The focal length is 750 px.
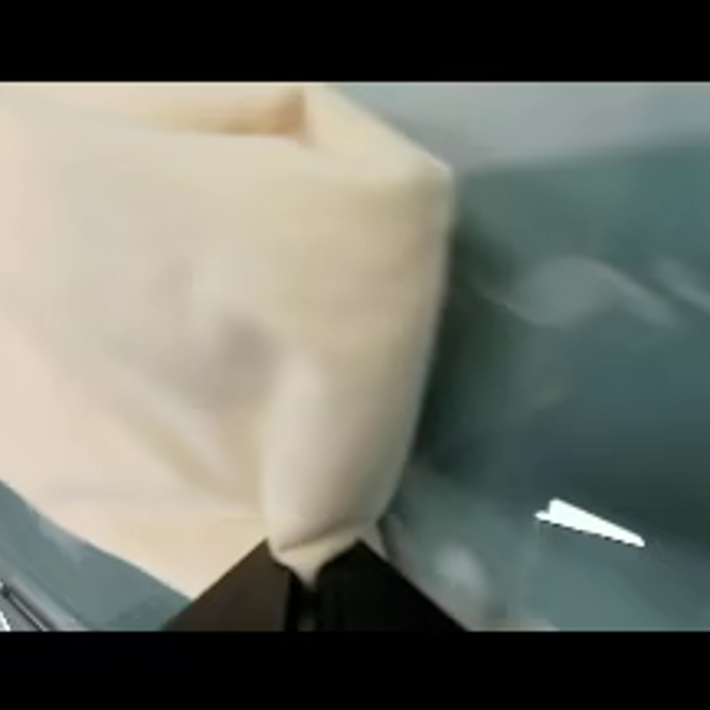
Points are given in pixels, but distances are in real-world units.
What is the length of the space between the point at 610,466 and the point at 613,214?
4.4 cm

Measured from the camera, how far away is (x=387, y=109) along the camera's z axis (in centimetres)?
13.3

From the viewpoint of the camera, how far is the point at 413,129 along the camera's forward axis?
131 mm

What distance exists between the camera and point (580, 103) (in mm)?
108

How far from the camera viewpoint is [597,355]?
0.123 metres

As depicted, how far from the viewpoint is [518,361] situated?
0.135m

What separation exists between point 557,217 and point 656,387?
3.0 centimetres

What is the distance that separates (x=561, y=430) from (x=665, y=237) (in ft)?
0.133

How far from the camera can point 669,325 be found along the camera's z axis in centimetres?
11.2

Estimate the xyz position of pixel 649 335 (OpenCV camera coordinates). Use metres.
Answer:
(0.043, -0.003, 0.115)

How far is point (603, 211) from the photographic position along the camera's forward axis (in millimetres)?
112

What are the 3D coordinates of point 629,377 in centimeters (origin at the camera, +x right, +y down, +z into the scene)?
(4.3, 0.4, 12.0)

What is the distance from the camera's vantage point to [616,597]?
0.463ft

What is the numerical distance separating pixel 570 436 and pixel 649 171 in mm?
48

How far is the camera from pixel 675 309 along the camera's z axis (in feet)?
0.363

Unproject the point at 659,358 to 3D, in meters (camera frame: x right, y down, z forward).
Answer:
(0.045, 0.001, 0.115)
